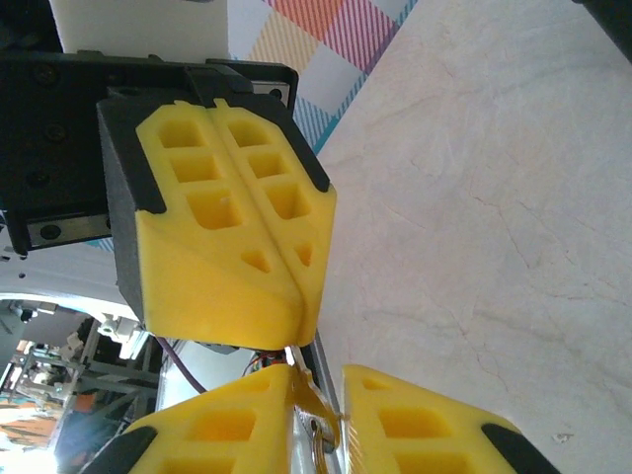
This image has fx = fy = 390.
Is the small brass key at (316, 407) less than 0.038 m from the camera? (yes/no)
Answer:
no
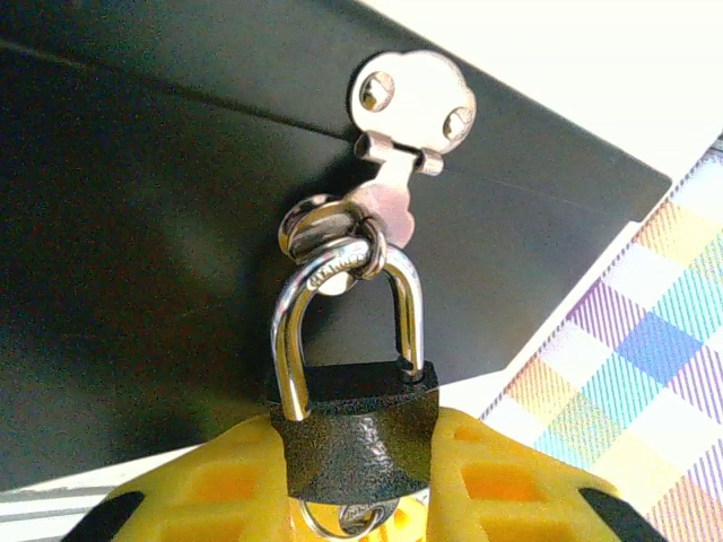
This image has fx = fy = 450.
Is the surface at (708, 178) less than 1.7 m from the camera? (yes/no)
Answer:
yes
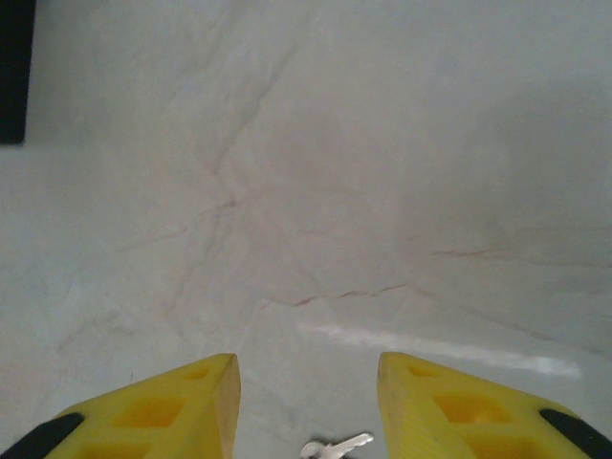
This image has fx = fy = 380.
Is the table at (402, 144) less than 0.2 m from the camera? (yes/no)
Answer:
yes
